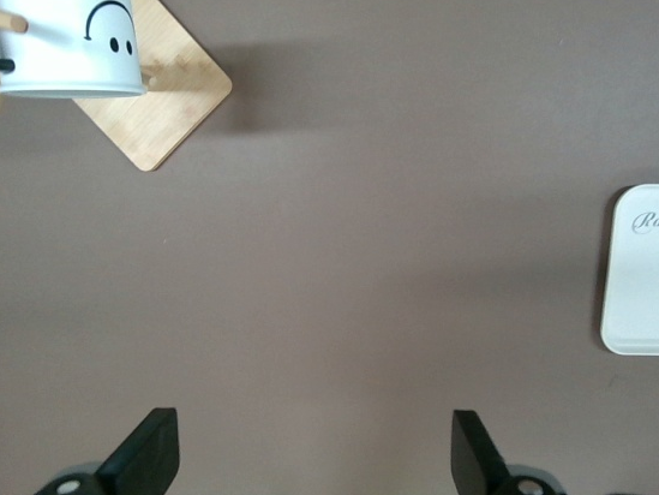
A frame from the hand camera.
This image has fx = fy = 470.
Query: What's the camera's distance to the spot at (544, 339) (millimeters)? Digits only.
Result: 604
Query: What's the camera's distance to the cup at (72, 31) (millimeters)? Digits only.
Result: 302
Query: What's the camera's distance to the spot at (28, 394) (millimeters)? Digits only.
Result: 675
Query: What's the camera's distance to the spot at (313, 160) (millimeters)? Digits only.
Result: 589
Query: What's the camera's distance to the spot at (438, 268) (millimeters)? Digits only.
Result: 600
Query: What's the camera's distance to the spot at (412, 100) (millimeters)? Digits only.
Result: 568
